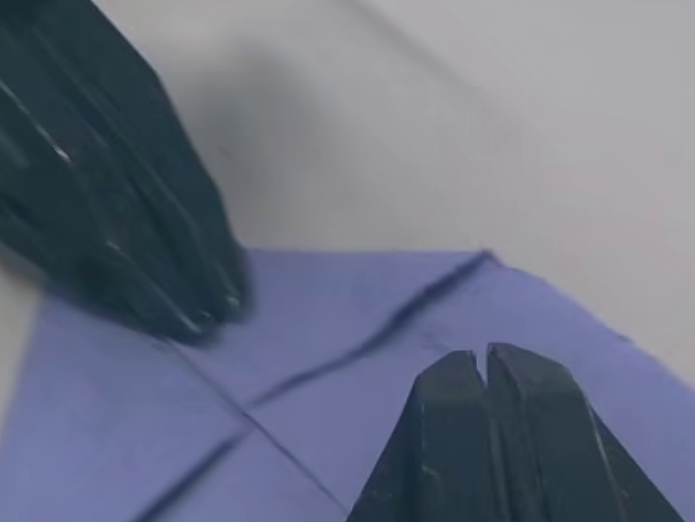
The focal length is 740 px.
**Question:** How far away does the spot at (129, 441) sit from the point where this was shot? Answer in cm.
**Answer:** 10

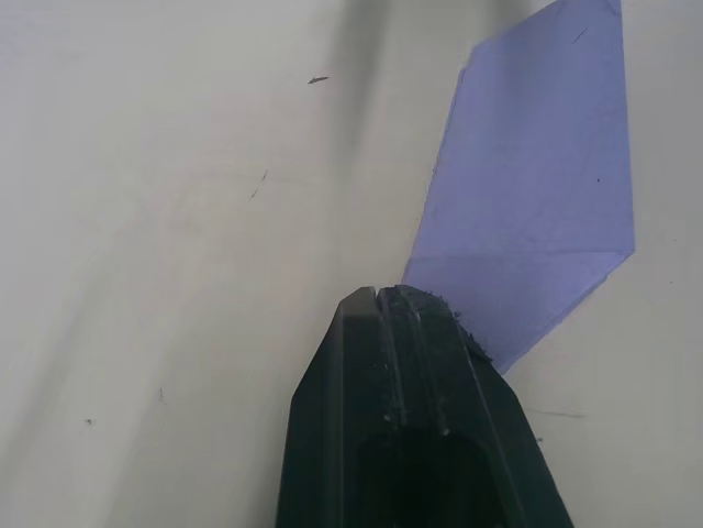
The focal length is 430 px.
**Question:** How far away does the spot at (25, 413) sit from the point where this was shot? Answer in cm.
**Answer:** 10

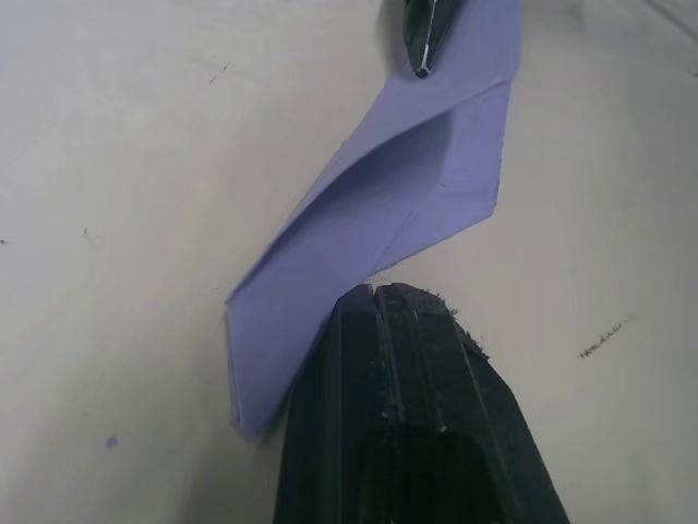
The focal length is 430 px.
**Question:** How far away does the spot at (394, 237) sit from the point where this was shot? Answer in cm.
**Answer:** 10

